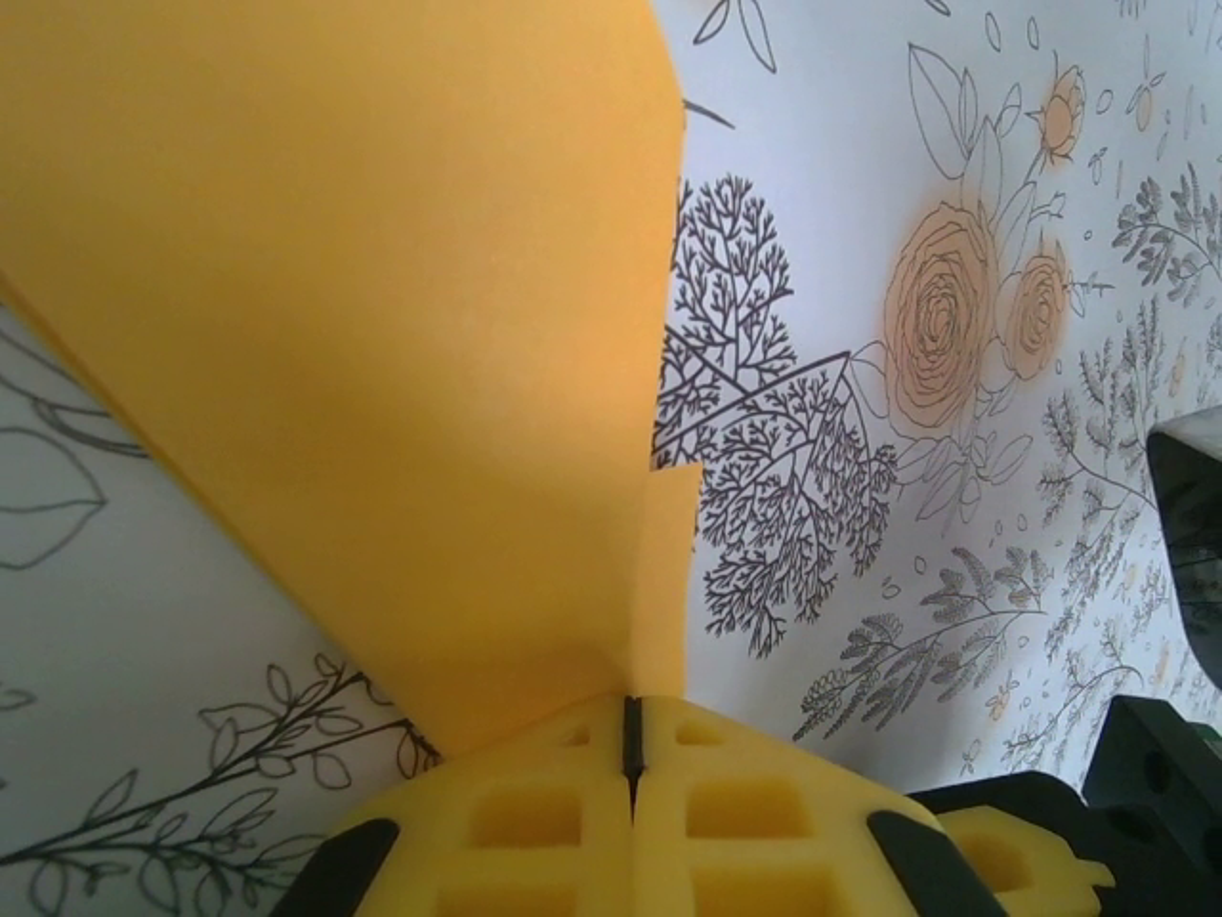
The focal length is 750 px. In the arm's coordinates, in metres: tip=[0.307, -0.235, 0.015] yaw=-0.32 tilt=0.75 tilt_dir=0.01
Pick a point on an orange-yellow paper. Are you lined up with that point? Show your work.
Orange-yellow paper: pixel (380, 325)
Spot straight below the gripper: (622, 725)
Offset right in the image: about -0.028 m
Offset up in the image: about 0.052 m
Image right, in the arm's axes = (cos(yaw), sin(yaw)) = (cos(-0.32), sin(-0.32)) = (0.949, -0.315)
Image up, in the arm's axes = (-sin(yaw), cos(yaw)) = (0.315, 0.949)
Move = offset right * image right + offset up * image up = -0.028 * (0.949, -0.315) + 0.052 * (0.315, 0.949) = (-0.010, 0.058) m
Goal = tip + move = (0.307, -0.235) + (-0.010, 0.058) = (0.297, -0.177) m
Length of the move = sqrt((-0.010)^2 + 0.058^2) = 0.059 m
Lined up (within 0.02 m)? 0.059 >= 0.02, so no
